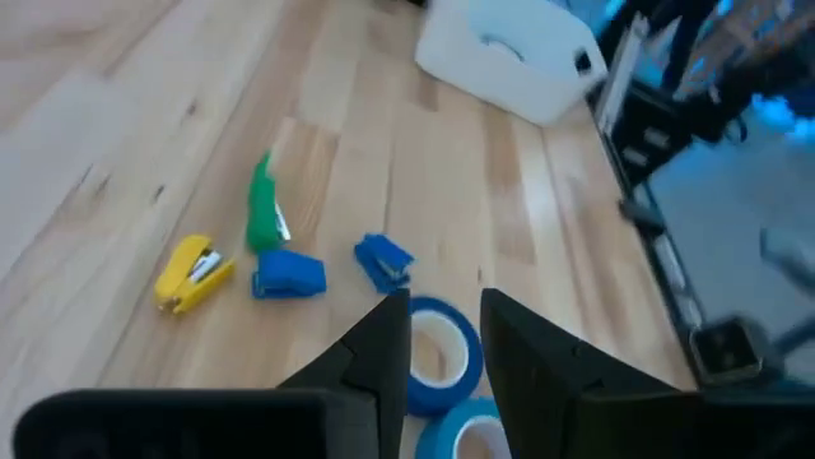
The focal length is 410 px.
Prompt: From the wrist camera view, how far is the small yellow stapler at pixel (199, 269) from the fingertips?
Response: approximately 155 mm

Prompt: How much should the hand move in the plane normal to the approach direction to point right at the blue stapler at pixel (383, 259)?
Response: left: 27 mm, down: 46 mm

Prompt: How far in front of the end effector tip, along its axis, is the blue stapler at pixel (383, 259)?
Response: approximately 135 mm

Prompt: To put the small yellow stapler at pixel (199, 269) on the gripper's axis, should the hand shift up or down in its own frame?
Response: down

